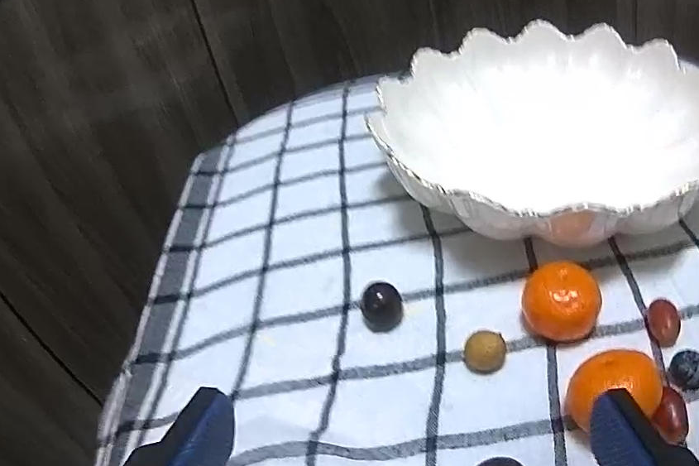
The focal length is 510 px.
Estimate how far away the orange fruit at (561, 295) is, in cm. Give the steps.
Actual size ≈ 4.3 cm
Edge pixels: (561, 261), (561, 341)
Size in the image = 341 - 261 = 80 px
Distance from the camera = focal length · actual size / size in the image = 510 · 4.3 / 80 = 27.4 cm
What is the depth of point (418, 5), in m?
0.823
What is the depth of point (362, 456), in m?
0.238
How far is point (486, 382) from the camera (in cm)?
26.1
